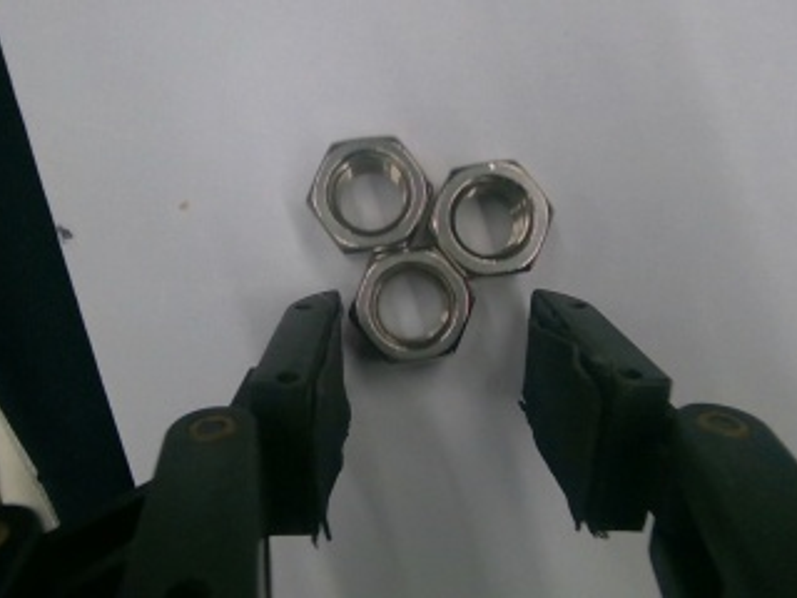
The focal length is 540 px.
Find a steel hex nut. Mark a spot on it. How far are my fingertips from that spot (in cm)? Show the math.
Where the fingertips would meet: at (433, 330), depth ≈ 11.2 cm
Steel hex nut: at (422, 347), depth ≈ 10.7 cm
Forward = object depth − fingertip depth = 10.7 − 11.2 = -0.5 cm
Right of the fingertips ≈ -0.3 cm
Down from the fingertips ≈ 0.3 cm
Distance = √(forward² + right² + down²) = √((-0.5)² + (-0.3)² + 0.3²) = 0.7 cm
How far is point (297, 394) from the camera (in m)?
0.069
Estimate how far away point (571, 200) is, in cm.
10.9
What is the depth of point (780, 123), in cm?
10.9
